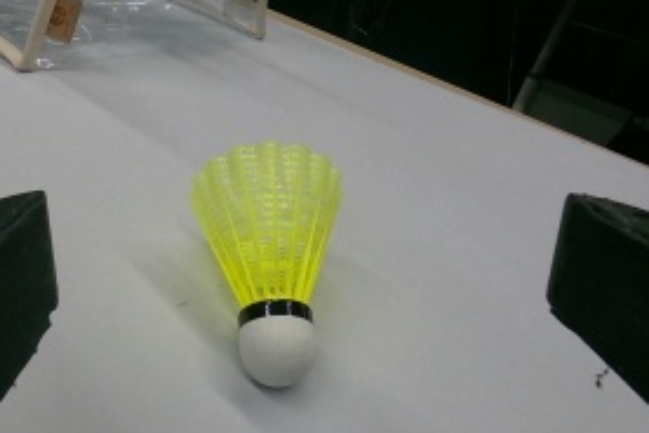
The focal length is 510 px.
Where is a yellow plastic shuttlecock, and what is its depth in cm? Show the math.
Pixel: (266, 187)
Endpoints: (240, 347), (275, 143)
Span in the image = √((275 − 240)² + (347 − 143)²) = 207 px
True span ≈ 7.4 cm
Distance = focal length × true span ÷ span in the image = 510 × 7.4 ÷ 207 = 18.2 cm
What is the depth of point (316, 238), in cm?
19.1
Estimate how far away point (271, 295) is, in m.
0.175
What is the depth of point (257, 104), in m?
0.375
